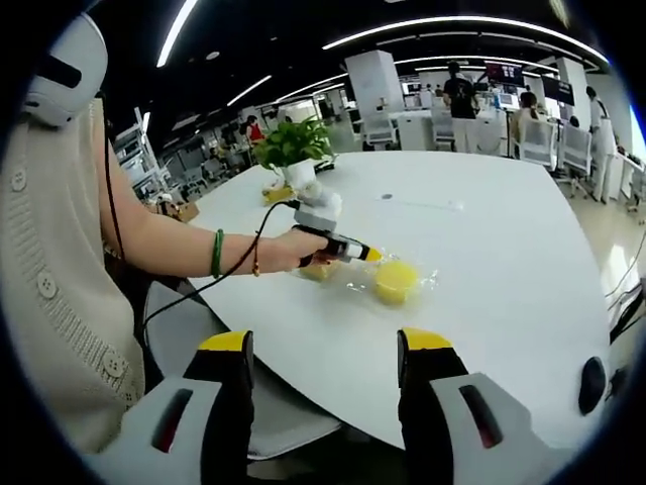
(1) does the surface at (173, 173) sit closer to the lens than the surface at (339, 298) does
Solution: Nope.
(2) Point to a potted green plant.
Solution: (295, 152)
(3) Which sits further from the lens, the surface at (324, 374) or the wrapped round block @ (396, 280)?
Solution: The wrapped round block @ (396, 280) is further.
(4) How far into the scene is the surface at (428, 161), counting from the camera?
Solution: That's 88.3 cm.
